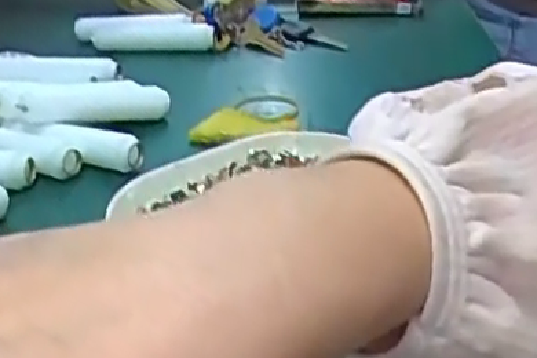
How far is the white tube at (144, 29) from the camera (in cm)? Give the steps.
Edge pixels: (74, 32), (214, 32)
Real span: about 10.6 cm
Span in the image = 214 - 74 = 140 px
Focal length: about 840 px
Distance from the camera = focal length * real span / span in the image = 840 * 10.6 / 140 = 63.6 cm
